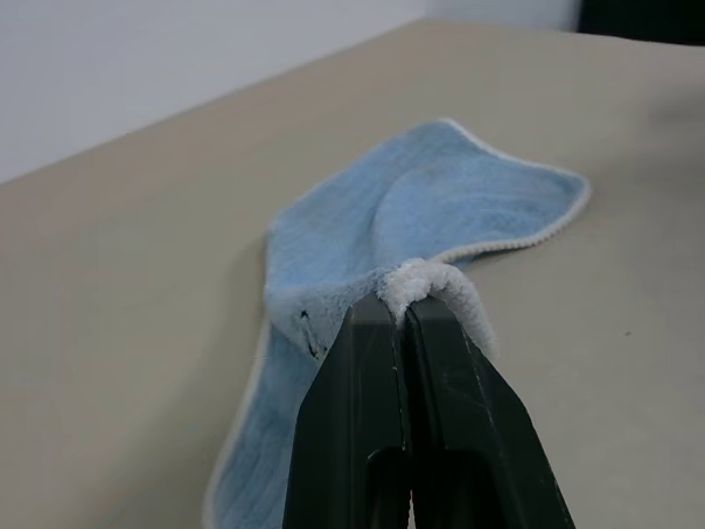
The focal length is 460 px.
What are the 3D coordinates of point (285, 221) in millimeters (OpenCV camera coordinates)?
(-53, -35, 368)

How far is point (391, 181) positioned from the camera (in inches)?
15.59

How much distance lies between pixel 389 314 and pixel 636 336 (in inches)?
8.76

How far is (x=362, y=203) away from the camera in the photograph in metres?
0.374

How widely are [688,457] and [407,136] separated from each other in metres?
0.331

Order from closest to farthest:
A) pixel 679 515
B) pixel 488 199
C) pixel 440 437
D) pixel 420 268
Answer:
pixel 440 437
pixel 420 268
pixel 679 515
pixel 488 199

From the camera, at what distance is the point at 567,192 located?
14.17 inches

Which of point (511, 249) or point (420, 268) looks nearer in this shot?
point (420, 268)

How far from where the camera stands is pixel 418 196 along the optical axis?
1.224ft

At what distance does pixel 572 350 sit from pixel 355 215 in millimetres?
186

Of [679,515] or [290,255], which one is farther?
[290,255]

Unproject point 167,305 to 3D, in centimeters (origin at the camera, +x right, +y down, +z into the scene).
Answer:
(-13.2, 2.9, 32.8)

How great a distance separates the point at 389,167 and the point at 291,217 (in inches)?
4.04

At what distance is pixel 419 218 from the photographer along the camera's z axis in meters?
0.347

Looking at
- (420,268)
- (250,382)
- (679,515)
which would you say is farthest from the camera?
(250,382)

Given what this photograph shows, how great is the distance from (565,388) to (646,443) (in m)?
0.039

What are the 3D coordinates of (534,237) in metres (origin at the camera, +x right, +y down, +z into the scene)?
(0.125, -0.019, 0.318)

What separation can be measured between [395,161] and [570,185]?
0.147 metres

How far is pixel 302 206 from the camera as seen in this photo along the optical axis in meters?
0.379

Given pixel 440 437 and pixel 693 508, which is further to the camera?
pixel 693 508

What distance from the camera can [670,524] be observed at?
0.180 meters

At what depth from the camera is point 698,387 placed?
222mm

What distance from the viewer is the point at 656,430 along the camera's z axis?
0.209 m
